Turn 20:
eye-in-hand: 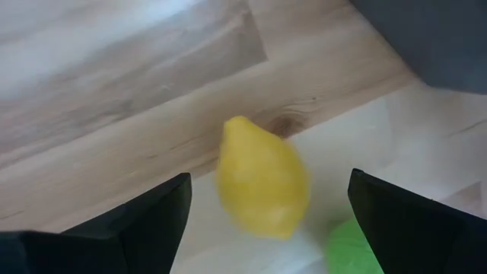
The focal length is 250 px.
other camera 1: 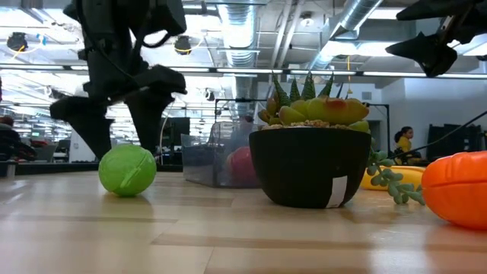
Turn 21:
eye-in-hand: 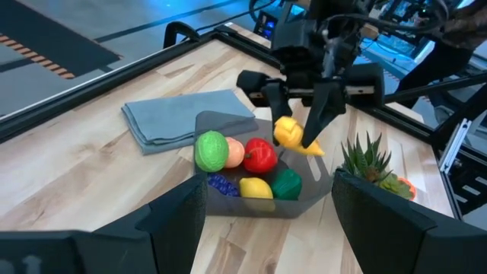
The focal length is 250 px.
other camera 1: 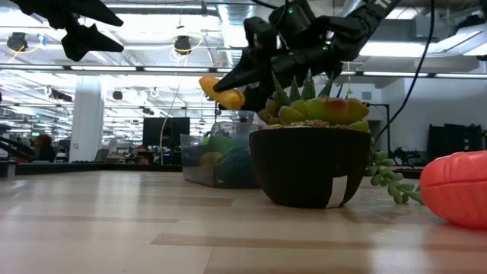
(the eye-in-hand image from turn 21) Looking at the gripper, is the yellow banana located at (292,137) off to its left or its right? right
